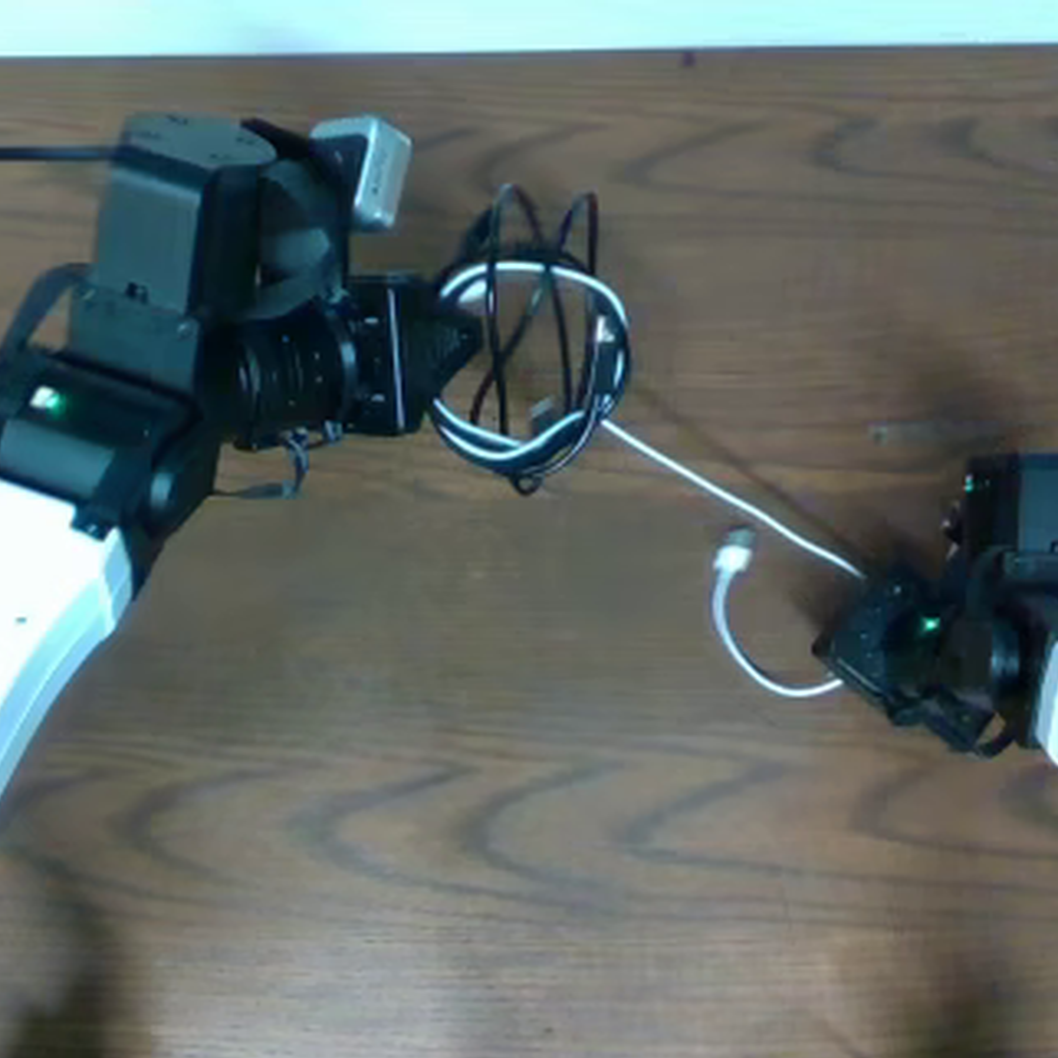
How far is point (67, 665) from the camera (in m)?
0.506
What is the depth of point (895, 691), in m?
0.816
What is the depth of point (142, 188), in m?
0.514
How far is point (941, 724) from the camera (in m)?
0.820
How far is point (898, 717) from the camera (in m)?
0.838
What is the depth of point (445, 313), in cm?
68.1
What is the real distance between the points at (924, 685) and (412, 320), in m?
0.358
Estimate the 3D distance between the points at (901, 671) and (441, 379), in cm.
31.0
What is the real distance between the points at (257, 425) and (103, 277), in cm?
9.8
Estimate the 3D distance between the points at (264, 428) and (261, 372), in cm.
2.7
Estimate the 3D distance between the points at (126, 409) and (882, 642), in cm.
48.3
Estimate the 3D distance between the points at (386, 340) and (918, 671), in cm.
35.7
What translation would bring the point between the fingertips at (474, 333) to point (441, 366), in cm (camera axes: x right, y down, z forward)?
-1.7, 2.0, -2.9
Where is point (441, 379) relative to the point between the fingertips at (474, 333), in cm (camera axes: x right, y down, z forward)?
-1.7, 2.6, -2.8
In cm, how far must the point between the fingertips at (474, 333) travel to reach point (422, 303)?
9.4
